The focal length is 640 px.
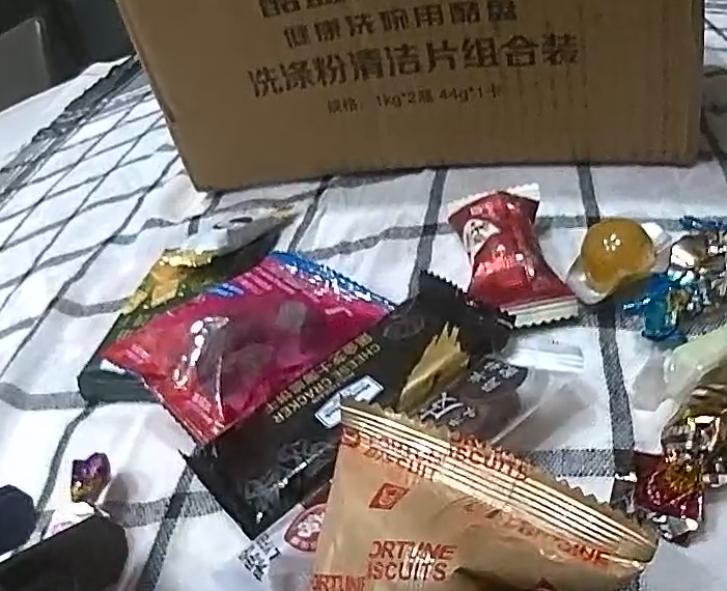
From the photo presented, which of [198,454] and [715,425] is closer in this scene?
[715,425]

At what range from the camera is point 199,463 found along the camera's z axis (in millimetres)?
168

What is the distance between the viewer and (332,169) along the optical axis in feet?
0.945

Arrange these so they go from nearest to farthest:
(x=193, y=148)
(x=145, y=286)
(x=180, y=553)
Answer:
(x=180, y=553) < (x=145, y=286) < (x=193, y=148)

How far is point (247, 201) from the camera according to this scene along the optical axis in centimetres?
29.4

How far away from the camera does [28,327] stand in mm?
277

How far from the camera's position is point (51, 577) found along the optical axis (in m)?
0.121

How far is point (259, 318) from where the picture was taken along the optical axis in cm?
19.0

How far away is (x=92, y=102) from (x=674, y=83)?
0.571 meters

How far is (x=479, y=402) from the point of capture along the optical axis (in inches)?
5.94

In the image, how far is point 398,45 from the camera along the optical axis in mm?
238

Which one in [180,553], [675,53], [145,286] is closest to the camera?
[180,553]

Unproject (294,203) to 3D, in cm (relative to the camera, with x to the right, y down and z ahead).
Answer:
(-3.1, -4.2, 28.6)

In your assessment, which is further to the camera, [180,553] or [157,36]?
[157,36]

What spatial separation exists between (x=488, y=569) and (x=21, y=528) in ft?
0.465

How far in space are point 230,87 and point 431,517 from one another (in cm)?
22.3

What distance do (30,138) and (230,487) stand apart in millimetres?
589

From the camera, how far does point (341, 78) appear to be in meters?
0.255

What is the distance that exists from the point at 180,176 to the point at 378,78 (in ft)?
0.455

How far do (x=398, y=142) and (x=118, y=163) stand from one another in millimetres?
232

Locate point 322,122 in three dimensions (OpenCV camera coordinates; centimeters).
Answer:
(-1.9, -7.6, 27.2)

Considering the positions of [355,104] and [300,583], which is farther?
[355,104]

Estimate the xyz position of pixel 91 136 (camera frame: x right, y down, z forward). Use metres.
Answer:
(-0.229, -0.144, 0.500)
